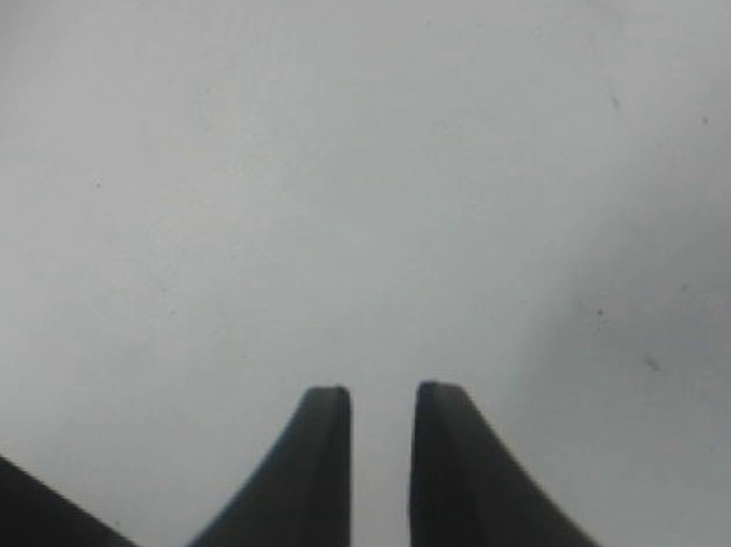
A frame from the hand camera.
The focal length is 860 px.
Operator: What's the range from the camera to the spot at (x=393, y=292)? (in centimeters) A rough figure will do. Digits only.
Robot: 28
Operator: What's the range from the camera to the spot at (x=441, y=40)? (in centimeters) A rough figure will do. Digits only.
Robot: 27
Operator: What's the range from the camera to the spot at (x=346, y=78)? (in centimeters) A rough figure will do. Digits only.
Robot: 28
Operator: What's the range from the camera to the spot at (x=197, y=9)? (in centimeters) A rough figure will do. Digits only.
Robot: 28
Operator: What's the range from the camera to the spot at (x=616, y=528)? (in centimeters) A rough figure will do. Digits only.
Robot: 28
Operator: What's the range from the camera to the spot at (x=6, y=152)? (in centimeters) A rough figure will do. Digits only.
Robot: 29
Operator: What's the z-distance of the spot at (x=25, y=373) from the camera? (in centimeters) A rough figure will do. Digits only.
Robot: 29
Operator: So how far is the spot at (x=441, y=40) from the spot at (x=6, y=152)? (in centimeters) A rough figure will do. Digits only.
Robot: 15
